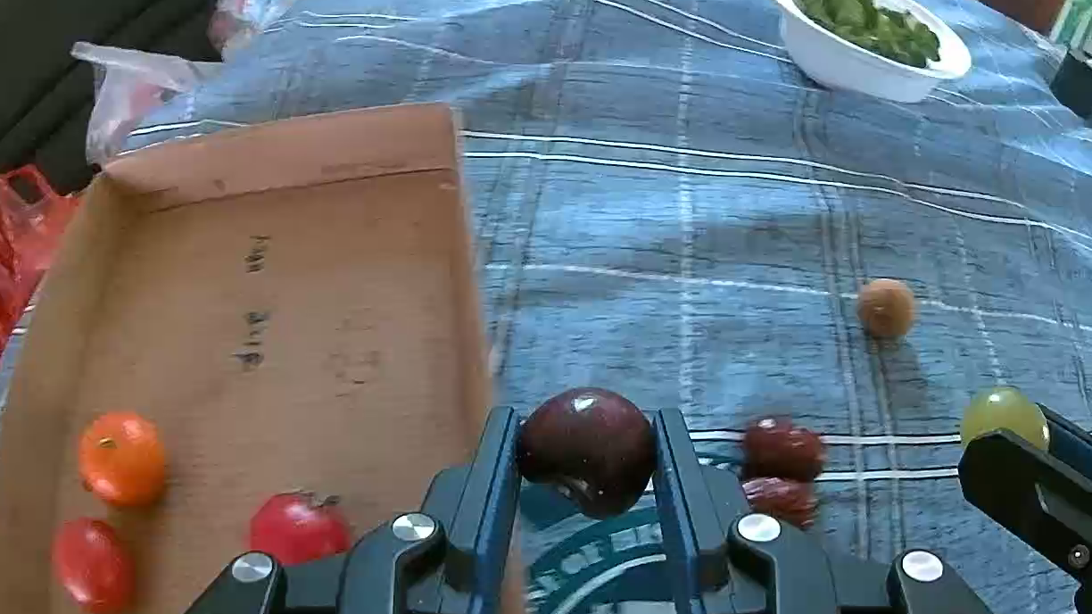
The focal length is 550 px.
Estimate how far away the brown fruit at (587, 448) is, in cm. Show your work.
Real size ≈ 2.4 cm
Edge pixels: (562, 492), (620, 395)
Size in pixels = √((620 − 562)² + (492 − 395)²) = 113 px
Depth = focal length × real size / size in pixels = 550 × 2.4 / 113 = 11.7 cm
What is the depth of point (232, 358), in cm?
18.2
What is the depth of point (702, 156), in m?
0.270
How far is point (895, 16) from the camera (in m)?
0.272
